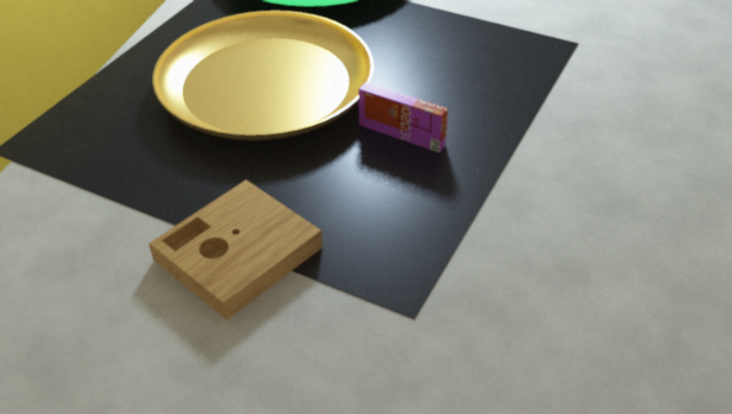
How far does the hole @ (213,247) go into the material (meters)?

0.013 m.

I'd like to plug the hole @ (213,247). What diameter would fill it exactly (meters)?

0.024 m.

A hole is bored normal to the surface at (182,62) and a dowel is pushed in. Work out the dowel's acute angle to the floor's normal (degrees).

28°.

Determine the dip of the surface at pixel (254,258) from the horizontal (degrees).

0°.

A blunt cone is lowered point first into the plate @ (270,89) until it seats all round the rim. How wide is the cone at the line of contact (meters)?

0.221 m.

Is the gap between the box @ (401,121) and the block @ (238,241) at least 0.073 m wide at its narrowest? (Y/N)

Y.

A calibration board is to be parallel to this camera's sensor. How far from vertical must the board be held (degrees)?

44°.

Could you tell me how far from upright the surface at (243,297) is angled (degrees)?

0°.

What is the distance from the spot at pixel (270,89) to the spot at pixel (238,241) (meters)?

0.234 m.

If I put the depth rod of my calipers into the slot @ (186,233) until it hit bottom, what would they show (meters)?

0.013 m.

